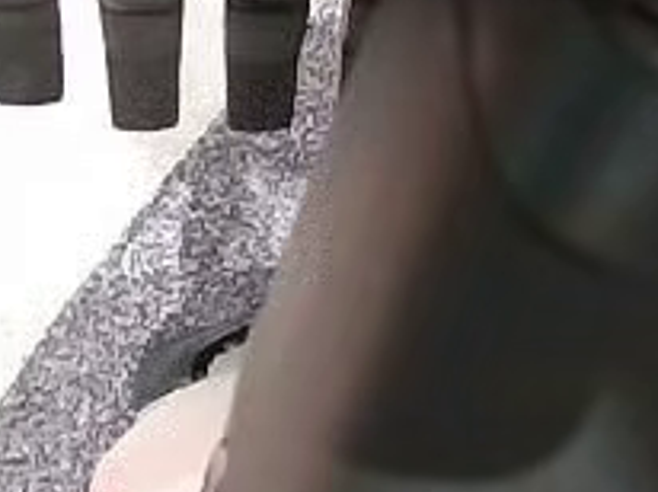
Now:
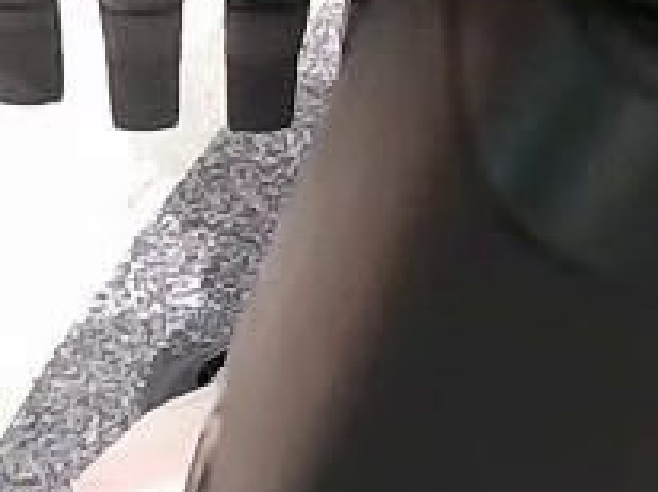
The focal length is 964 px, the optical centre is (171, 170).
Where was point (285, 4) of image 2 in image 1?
on the gripper
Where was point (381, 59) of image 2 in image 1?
on the gripper
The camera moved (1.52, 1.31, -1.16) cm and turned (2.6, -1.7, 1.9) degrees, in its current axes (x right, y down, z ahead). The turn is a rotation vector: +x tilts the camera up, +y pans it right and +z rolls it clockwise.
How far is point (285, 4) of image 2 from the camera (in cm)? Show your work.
In image 1: it moves with the camera, so can't triangulate
Depth by eye ≈ 15.7 cm
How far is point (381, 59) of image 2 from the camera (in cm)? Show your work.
In image 1: it moves with the camera, so can't triangulate
Depth by eye ≈ 7.2 cm
